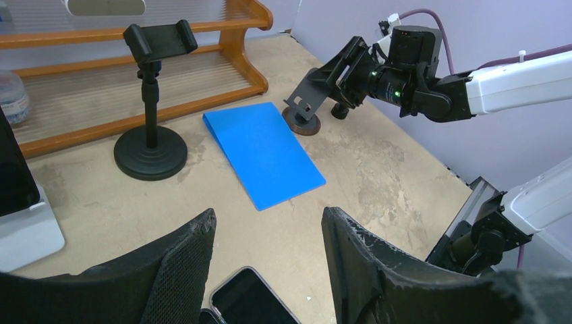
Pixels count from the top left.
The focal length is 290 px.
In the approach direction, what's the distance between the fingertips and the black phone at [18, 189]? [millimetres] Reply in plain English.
The forward offset of the black phone at [18, 189] from the gripper's fingertips along the gripper's axis is 113 millimetres.

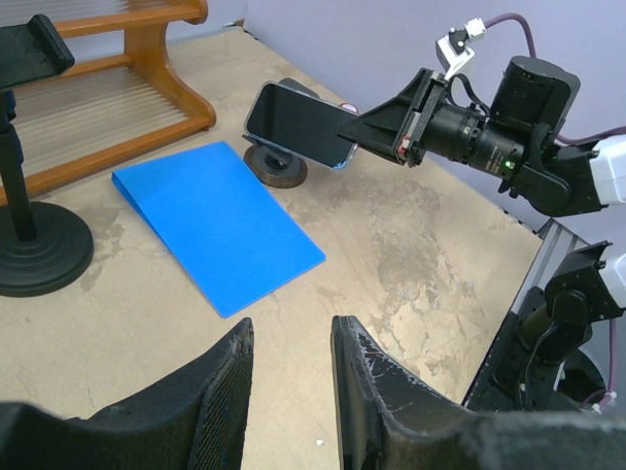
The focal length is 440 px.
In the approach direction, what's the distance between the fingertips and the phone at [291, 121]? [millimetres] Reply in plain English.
The forward offset of the phone at [291, 121] from the gripper's fingertips along the gripper's axis is 412 millimetres.

